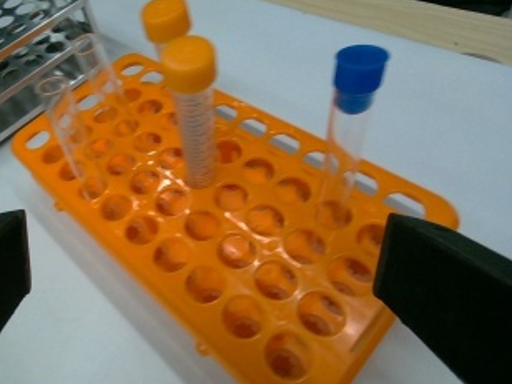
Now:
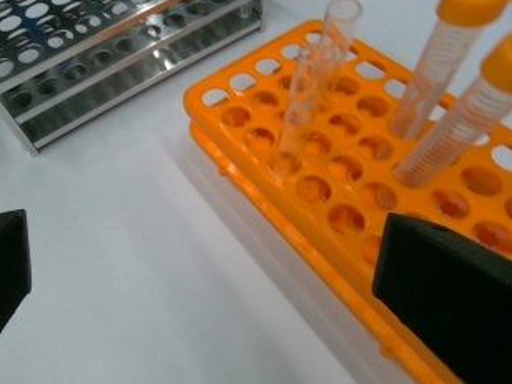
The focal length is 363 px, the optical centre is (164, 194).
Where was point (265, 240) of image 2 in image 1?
[106, 264]
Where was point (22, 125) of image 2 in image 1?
out of view
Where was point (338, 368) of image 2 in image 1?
[171, 376]
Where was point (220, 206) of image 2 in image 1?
[66, 241]
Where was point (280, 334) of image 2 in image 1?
[118, 355]
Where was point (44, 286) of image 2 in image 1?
out of view
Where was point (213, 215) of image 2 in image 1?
[59, 250]
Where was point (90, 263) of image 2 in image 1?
out of view
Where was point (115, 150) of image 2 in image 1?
out of view
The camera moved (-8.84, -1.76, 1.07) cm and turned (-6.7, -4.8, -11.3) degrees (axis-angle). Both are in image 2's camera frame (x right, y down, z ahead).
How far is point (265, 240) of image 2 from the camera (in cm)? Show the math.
Match in image 1: (106, 264)
Lens distortion: small
Without the rotation = (106, 264) rotated by (6.7, 4.8, 11.3) degrees = (129, 211)
Disparity in x = 129 - 265 = -136 px
Pixels from centre = 129 - 164 = -35 px
Depth = (focal length * move right - pixels from centre * move ahead) / disparity = (363 * (-8.84) - (-35) * 1.07) / (-136) = (-3208.92 - (-37.45)) / (-136) = -3171.47 / (-136) = 23.3 cm
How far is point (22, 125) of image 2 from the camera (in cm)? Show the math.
Match in image 1: out of view, so can't triangulate
Depth by eye ≈ 28.1 cm
